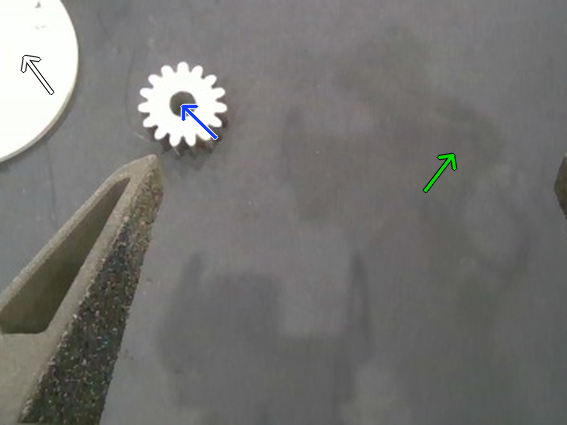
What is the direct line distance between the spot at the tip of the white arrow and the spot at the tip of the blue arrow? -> 0.102 m
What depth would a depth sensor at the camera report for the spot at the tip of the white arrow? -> 0.330 m
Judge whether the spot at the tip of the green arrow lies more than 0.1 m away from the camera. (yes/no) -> yes
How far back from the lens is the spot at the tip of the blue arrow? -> 0.329 m
